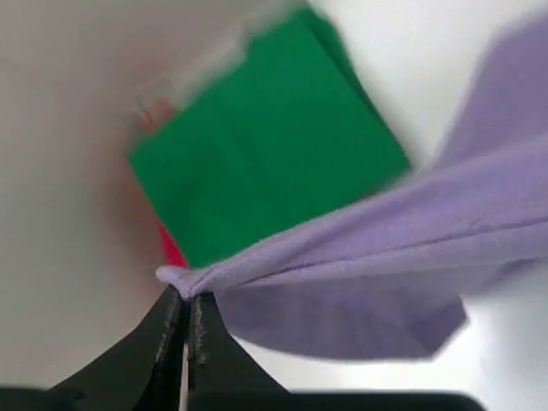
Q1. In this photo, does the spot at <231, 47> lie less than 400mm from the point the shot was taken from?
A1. No

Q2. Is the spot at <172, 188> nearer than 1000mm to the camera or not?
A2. Yes

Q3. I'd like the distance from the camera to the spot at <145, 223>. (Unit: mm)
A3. 605

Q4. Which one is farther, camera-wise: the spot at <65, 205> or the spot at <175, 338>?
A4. spot at <65, 205>

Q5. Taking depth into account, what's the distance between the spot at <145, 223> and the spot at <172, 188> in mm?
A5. 92

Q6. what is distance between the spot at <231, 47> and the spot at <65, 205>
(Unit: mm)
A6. 251

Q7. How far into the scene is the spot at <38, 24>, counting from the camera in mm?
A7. 471

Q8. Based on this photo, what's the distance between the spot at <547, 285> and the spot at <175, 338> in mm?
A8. 418

